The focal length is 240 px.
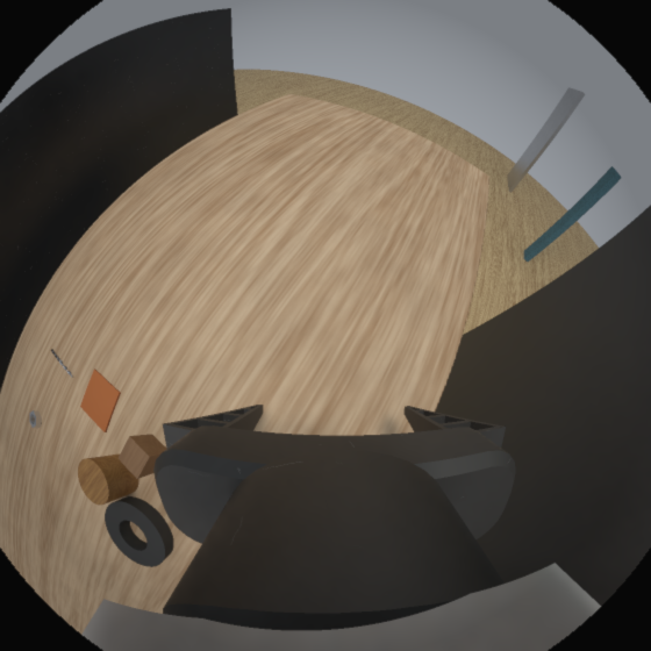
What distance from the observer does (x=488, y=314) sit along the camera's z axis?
1308 mm

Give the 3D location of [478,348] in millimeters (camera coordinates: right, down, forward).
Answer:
(518, 77, 717)

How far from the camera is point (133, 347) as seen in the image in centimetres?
18.2

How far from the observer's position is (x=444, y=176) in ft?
1.064

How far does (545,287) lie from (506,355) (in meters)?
0.224

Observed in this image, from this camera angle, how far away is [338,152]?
1.007 ft

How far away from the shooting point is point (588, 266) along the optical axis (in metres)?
0.315

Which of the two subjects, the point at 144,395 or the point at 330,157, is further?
the point at 330,157

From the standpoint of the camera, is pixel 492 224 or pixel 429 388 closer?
pixel 429 388

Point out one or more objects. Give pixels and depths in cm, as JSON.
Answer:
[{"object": "cylinder", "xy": [106, 479], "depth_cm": 10.3}, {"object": "tile", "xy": [100, 400], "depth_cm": 15.7}, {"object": "block", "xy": [141, 455], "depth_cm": 12.5}]

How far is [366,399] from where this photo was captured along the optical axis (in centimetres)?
19.4

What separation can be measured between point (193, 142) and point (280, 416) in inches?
17.73

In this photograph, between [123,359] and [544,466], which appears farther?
[544,466]

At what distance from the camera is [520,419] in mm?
379

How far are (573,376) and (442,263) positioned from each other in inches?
14.74

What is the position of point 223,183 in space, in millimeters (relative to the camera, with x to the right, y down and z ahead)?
(-132, -184, 261)

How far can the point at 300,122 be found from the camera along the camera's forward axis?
1.108ft

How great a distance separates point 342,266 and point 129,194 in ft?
1.115
